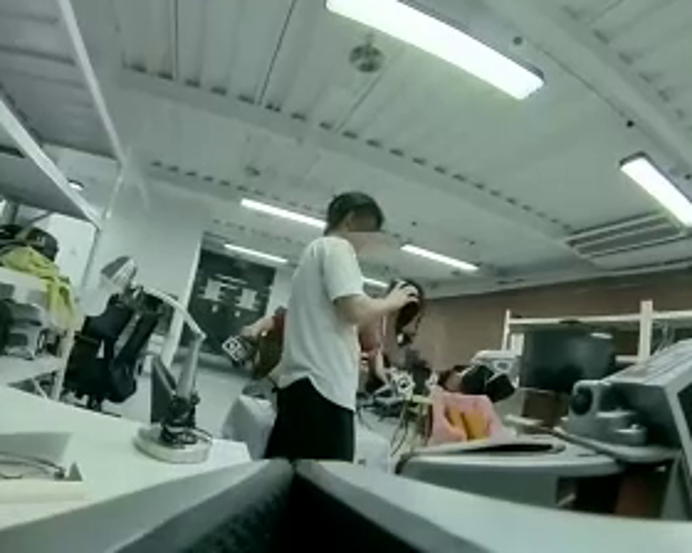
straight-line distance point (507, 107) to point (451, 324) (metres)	3.42
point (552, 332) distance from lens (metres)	4.38
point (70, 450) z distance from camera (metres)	0.48
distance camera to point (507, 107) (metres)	2.47
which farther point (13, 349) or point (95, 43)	point (95, 43)
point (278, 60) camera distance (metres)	2.34
